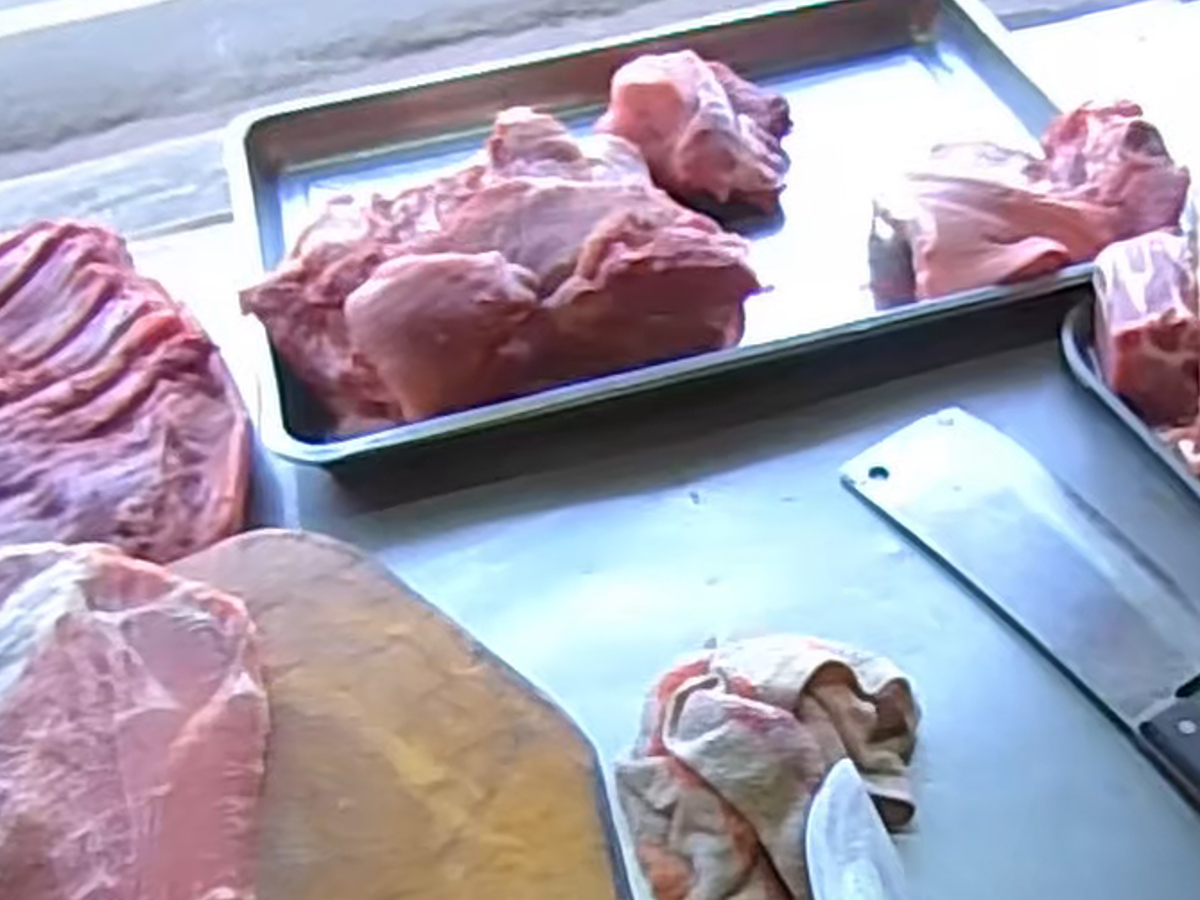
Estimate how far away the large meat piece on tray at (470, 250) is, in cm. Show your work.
Edges: (277, 356), (742, 244)
True size: about 29.8 cm
Apparent size = sqrt((742 - 277)^2 + (356 - 244)^2) = 478 px
Focal length: about 1210 px
Distance from the camera = focal length * true size / apparent size = 1210 * 29.8 / 478 = 75.4 cm
